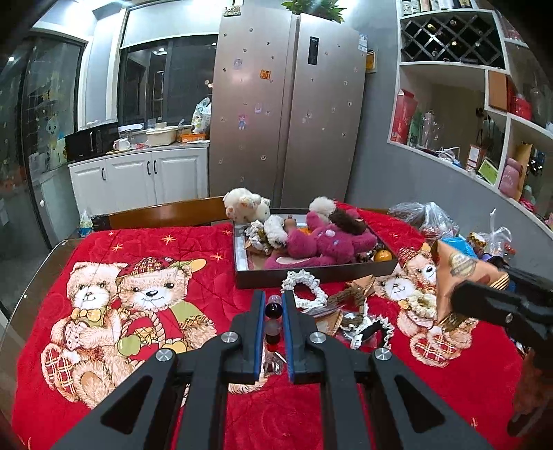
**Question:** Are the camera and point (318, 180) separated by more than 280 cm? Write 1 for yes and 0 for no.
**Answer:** 0

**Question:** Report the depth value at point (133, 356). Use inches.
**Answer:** about 7.8 in

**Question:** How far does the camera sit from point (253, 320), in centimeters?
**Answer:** about 9.3 cm

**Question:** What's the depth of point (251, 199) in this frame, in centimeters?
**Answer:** about 40.3 cm

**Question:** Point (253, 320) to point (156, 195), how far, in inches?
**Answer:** about 68.6 in

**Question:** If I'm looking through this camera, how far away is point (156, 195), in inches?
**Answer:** about 59.6 in

